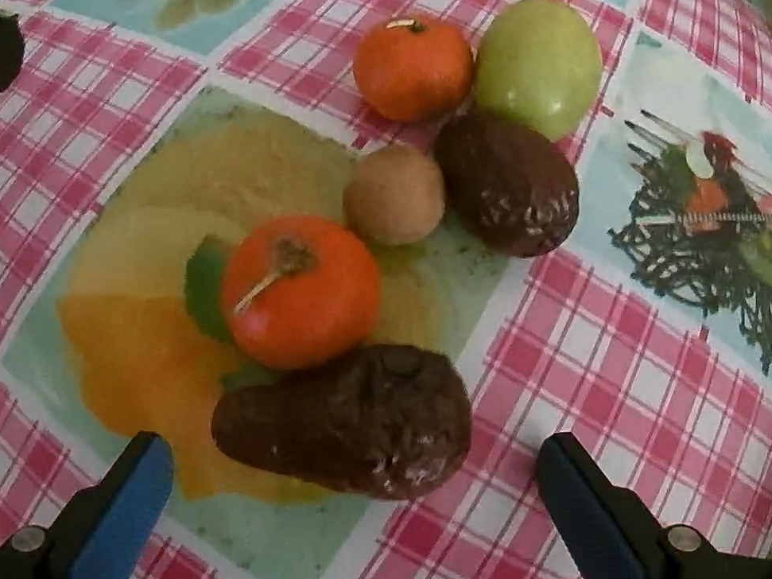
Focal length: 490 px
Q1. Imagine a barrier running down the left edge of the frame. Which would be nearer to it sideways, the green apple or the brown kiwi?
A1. the brown kiwi

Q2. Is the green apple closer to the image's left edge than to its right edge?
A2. no

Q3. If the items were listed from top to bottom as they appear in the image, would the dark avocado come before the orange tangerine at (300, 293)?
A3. no

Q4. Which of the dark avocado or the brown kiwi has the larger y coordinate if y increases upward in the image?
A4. the brown kiwi

